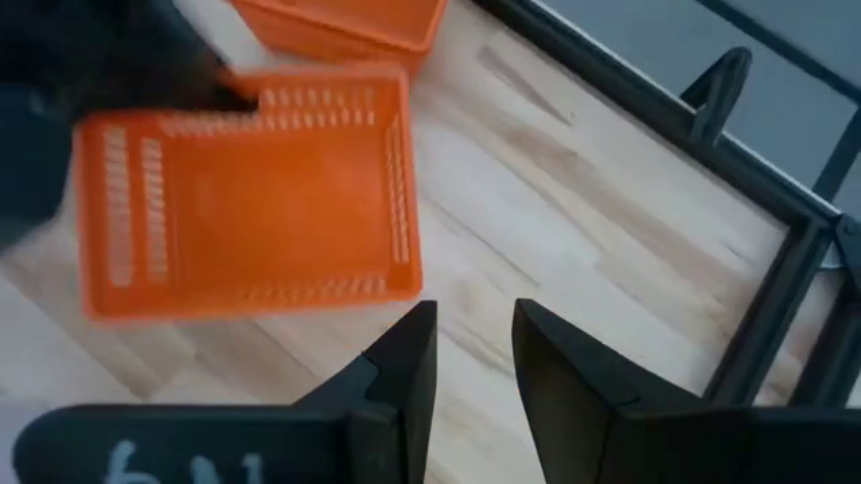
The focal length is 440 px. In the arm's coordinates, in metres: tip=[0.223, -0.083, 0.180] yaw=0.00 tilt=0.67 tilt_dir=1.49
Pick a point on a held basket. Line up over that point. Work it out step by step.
Held basket: pixel (242, 195)
Going straight down, the gripper lands at: (433, 359)
Offset right in the image ≈ -0.138 m
Offset up in the image ≈ 0.112 m
Image right, in the arm's axes = (cos(yaw), sin(yaw)) = (cos(0.00), sin(0.00)) = (1.000, 0.000)
Image up, in the arm's axes = (-sin(yaw), cos(yaw)) = (0.000, 1.000)
Move = offset right × image right + offset up × image up = -0.138 × (1.000, 0.000) + 0.112 × (0.000, 1.000) = (-0.138, 0.112) m
Goal = tip + move = (0.223, -0.083) + (-0.138, 0.112) = (0.085, 0.029) m
Distance to move = √((-0.138)² + 0.112²) = 0.178 m
Already lined up (within 0.02 m)? 0.178 ≥ 0.02, so no
